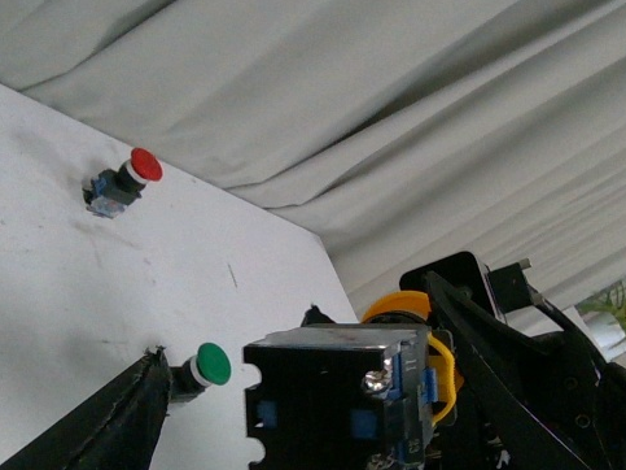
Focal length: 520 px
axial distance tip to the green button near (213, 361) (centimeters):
24.8
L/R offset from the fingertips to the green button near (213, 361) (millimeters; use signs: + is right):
-105
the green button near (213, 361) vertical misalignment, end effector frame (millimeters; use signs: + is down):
226
